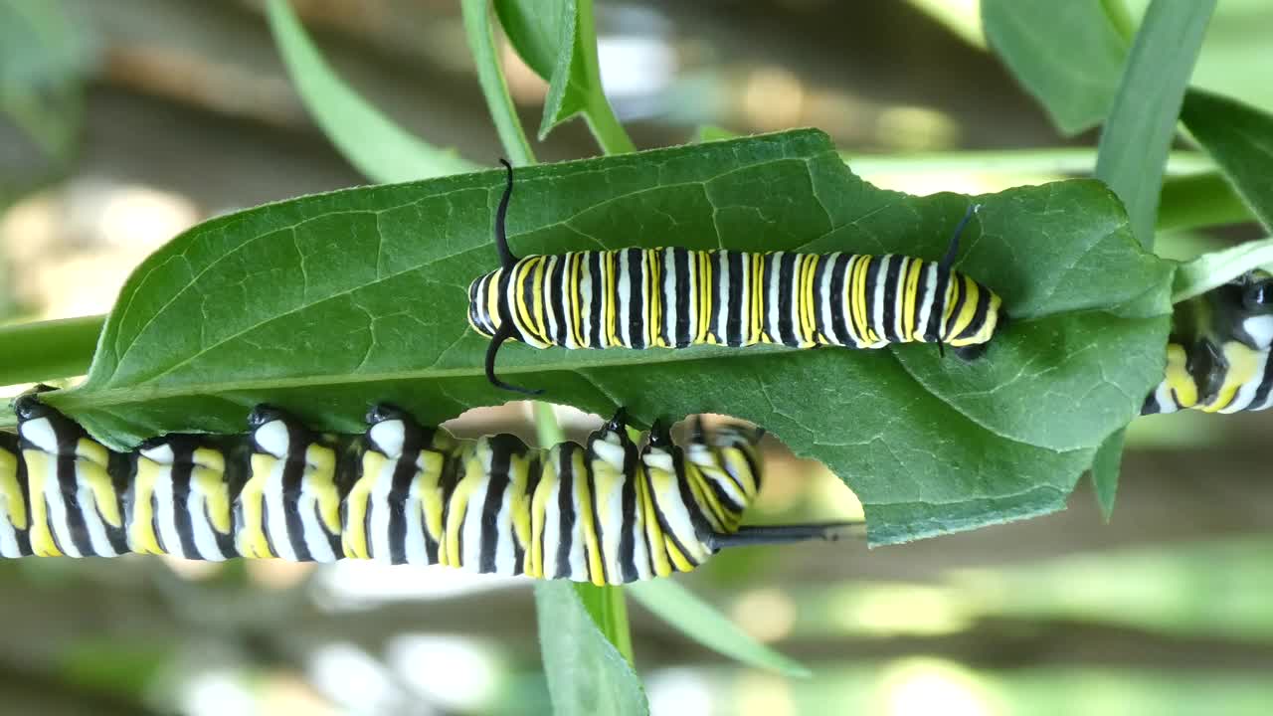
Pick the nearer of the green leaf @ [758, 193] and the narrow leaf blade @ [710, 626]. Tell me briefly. Closer: the green leaf
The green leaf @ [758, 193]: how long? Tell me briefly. Approximately 53 mm.
